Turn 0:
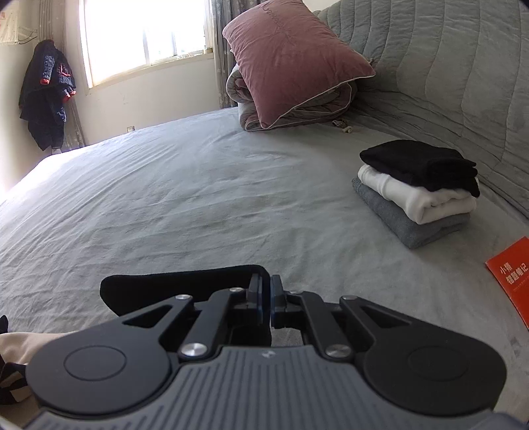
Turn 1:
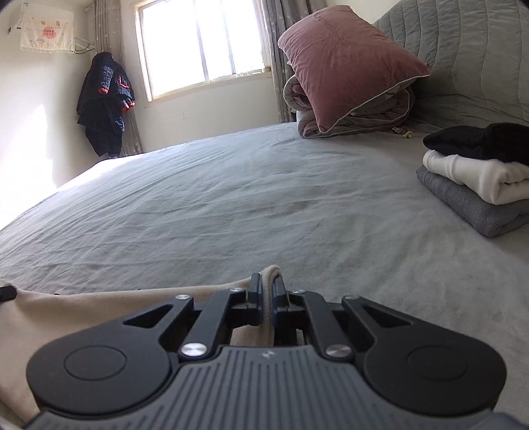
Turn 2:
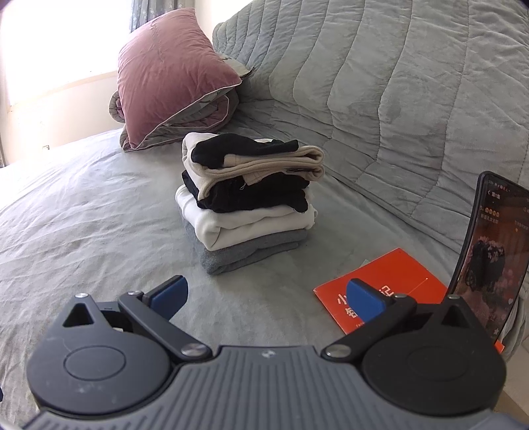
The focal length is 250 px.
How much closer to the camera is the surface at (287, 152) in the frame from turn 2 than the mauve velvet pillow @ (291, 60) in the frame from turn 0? 37.6 cm
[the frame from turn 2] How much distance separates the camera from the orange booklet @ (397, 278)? 27.8 cm
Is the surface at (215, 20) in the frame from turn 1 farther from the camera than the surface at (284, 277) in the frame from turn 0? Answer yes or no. Yes
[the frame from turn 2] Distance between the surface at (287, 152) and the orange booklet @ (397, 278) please 20.8 cm
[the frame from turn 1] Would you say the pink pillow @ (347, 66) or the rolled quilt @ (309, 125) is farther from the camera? The rolled quilt
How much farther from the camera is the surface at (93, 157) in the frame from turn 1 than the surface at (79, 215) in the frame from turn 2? 172.1 cm
